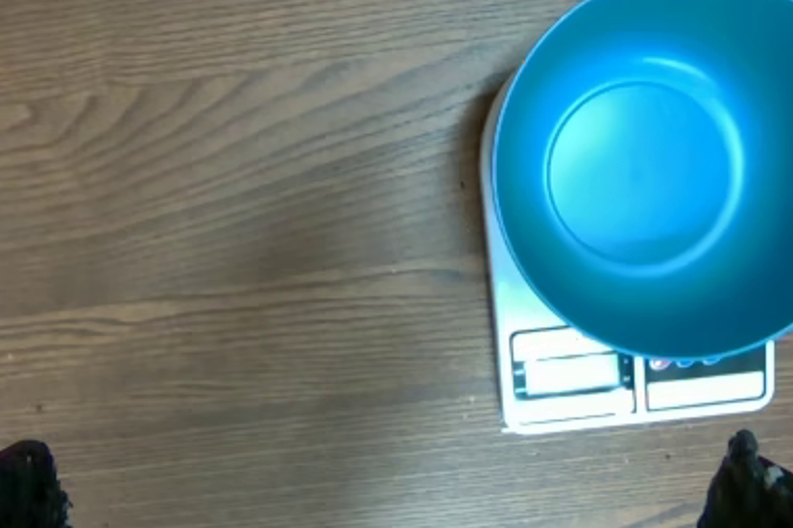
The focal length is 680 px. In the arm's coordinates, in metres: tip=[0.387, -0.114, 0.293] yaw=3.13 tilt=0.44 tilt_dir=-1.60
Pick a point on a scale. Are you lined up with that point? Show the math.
Scale: at (574, 387)
Where the gripper would land: (388, 289)
Error right in the image: about 0.106 m
Error up in the image: about -0.053 m
Image right, in the arm's axes = (cos(yaw), sin(yaw)) = (cos(3.13), sin(3.13)) = (-1.000, 0.012)
Image up, in the arm's axes = (-sin(yaw), cos(yaw)) = (-0.012, -1.000)
Move = error right * image right + error up * image up = 0.106 * (-1.000, 0.012) + (-0.053) * (-0.012, -1.000) = (-0.105, 0.054) m
New position = tip + move = (0.387, -0.114) + (-0.105, 0.054) = (0.282, -0.060) m
Distance to move = sqrt((-0.105)^2 + 0.054^2) = 0.118 m
Lined up (within 0.02 m)? 0.118 >= 0.02, so no
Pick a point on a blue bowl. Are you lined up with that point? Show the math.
Blue bowl: at (691, 134)
Where the gripper would land: (388, 289)
Error right in the image: about 0.159 m
Error up in the image: about 0.086 m
Image right, in the arm's axes = (cos(yaw), sin(yaw)) = (cos(3.13), sin(3.13)) = (-1.000, 0.012)
Image up, in the arm's axes = (-sin(yaw), cos(yaw)) = (-0.012, -1.000)
Move = error right * image right + error up * image up = 0.159 * (-1.000, 0.012) + 0.086 * (-0.012, -1.000) = (-0.160, -0.084) m
New position = tip + move = (0.387, -0.114) + (-0.160, -0.084) = (0.227, -0.198) m
Distance to move = sqrt((-0.160)^2 + (-0.084)^2) = 0.181 m
Lined up (within 0.02 m)? 0.181 >= 0.02, so no
